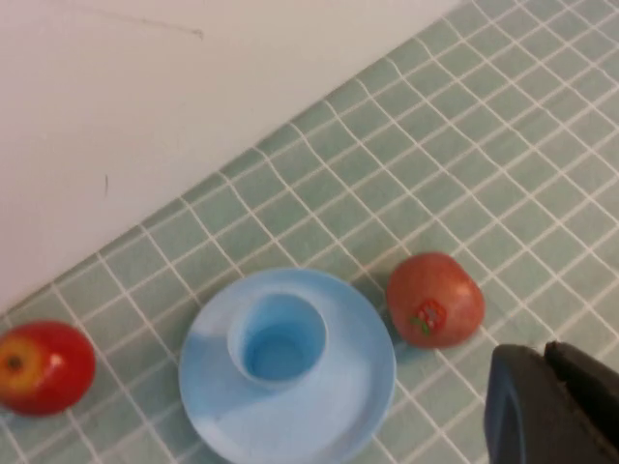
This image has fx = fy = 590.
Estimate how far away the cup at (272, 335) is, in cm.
51.7
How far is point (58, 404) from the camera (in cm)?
49.3
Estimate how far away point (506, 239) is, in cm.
61.7
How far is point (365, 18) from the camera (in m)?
0.620
